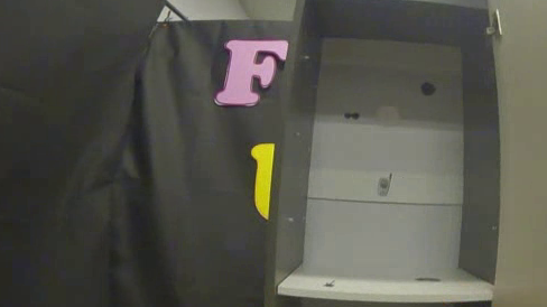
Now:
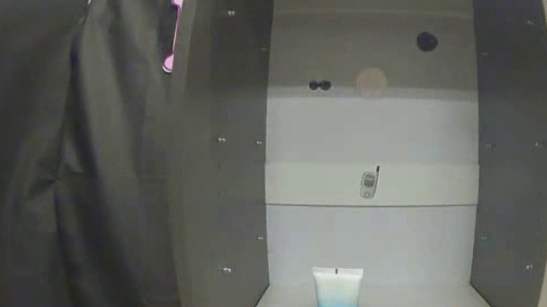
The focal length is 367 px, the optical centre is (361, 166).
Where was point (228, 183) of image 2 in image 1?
[295, 166]
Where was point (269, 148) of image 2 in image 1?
[313, 158]
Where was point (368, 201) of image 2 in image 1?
[383, 198]
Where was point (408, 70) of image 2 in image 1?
[414, 107]
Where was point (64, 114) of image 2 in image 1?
[126, 127]
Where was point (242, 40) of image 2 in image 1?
[308, 77]
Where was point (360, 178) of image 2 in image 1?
[377, 182]
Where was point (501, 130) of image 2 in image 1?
[478, 145]
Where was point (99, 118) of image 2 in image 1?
[157, 134]
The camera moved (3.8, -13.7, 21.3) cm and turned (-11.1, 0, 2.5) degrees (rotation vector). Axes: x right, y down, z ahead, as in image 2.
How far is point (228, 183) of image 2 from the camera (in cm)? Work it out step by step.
Same point in image 1: (295, 166)
Lens distortion: too large to triangulate
Depth ≈ 40.4 cm
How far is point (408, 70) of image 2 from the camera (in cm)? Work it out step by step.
Same point in image 1: (414, 107)
Lens distortion: too large to triangulate
Depth ≈ 58.0 cm
